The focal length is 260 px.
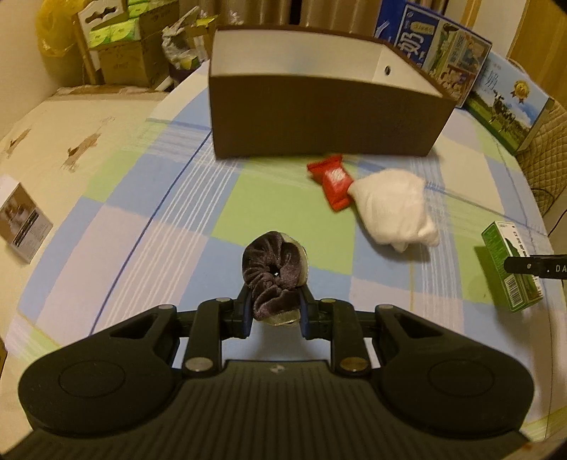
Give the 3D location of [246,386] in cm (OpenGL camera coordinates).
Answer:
(-0.7, -3.8, -5.2)

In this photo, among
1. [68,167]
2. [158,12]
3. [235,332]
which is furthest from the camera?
[158,12]

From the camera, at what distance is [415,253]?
278 mm

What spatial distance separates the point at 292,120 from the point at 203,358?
28.9cm

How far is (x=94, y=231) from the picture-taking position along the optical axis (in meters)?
0.250

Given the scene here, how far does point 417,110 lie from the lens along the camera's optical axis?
300mm

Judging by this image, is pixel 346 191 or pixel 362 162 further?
pixel 362 162

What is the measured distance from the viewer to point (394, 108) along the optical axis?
296 millimetres

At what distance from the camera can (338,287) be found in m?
0.247

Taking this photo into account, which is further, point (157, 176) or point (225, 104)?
point (157, 176)

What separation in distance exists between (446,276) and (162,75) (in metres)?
1.361

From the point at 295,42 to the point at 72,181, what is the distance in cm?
74.1

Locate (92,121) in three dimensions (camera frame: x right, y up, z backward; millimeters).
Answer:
(-750, 419, -814)

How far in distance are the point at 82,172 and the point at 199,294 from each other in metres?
0.735

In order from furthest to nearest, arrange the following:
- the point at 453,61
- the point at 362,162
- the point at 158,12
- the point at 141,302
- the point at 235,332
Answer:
the point at 158,12, the point at 453,61, the point at 362,162, the point at 141,302, the point at 235,332

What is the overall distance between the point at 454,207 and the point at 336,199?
0.658ft

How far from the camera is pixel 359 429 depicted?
0.126 feet

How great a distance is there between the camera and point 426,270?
0.871ft

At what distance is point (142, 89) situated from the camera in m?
0.946

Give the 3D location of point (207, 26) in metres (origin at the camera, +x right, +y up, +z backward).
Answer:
(-0.290, 0.826, -0.839)

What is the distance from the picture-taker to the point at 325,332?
96 mm

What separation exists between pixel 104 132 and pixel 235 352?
0.939 m

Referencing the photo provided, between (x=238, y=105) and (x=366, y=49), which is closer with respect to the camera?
(x=238, y=105)
